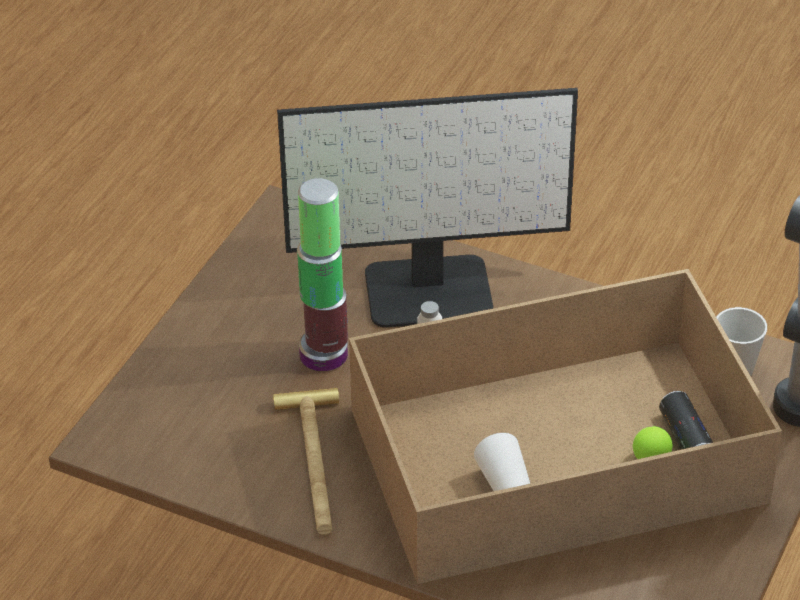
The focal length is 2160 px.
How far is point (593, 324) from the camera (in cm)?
369.8
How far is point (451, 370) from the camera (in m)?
3.675
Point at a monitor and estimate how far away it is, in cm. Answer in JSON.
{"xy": [433, 185], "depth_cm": 372.3}
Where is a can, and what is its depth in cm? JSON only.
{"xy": [683, 420], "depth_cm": 357.9}
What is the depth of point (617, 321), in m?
3.710
